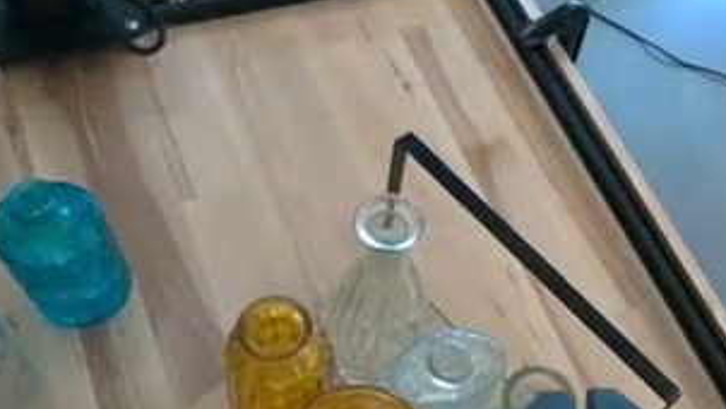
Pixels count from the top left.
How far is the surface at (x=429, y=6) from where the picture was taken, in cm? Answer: Approximately 74.8 cm
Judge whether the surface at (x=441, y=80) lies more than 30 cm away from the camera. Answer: Yes
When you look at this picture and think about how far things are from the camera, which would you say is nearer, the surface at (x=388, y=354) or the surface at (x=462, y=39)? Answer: The surface at (x=388, y=354)
